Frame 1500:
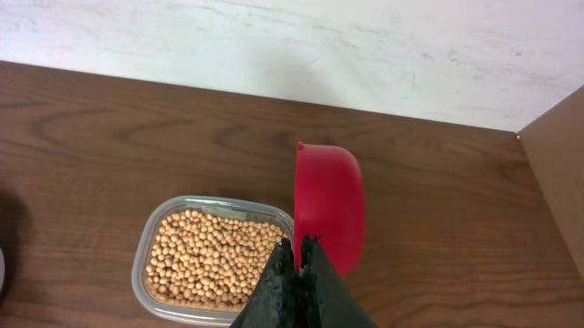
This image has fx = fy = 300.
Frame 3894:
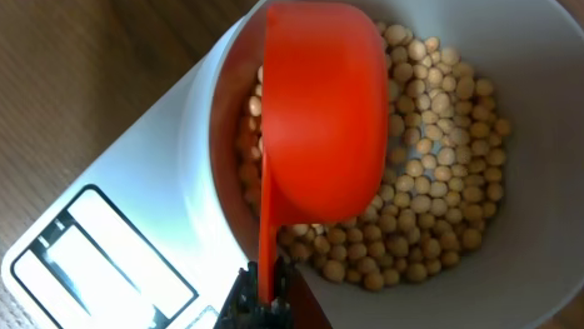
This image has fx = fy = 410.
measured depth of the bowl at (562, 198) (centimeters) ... 13.0
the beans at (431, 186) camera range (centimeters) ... 15.2
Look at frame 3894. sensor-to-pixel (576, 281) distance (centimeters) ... 11.4
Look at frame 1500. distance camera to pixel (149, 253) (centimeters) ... 28.5
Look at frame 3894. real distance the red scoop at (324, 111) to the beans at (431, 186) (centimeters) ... 7.7
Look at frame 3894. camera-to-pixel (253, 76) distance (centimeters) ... 14.0
